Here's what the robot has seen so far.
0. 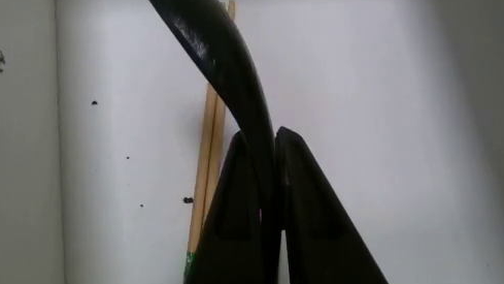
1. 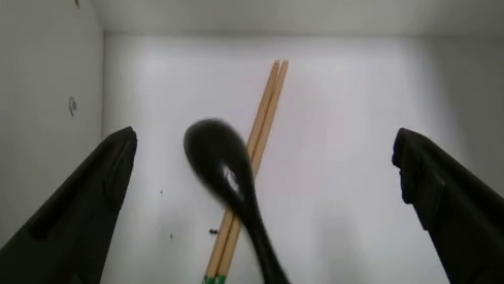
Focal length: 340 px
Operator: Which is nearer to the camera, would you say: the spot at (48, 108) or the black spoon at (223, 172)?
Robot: The spot at (48, 108)
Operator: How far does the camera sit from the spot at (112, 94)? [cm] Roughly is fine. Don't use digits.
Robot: Twenty-four centimetres
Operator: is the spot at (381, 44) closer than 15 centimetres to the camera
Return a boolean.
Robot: False
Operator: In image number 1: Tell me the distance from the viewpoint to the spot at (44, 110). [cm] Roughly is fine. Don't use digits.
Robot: Thirteen centimetres
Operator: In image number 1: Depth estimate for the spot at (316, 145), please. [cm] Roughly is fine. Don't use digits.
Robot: Twenty-five centimetres
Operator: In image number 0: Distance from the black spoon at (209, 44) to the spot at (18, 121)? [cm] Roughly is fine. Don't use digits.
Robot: Twelve centimetres
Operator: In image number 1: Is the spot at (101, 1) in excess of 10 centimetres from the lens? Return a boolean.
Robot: True
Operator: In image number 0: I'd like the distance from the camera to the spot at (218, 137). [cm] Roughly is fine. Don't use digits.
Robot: Twenty-one centimetres
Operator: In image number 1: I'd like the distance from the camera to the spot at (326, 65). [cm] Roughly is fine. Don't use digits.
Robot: Twenty-eight centimetres
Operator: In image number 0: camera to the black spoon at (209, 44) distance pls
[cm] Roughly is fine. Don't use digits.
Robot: Nine centimetres
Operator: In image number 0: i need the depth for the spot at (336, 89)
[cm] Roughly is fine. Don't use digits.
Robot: Twenty-three centimetres
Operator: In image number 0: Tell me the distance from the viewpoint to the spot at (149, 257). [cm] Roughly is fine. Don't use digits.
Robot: Nineteen centimetres
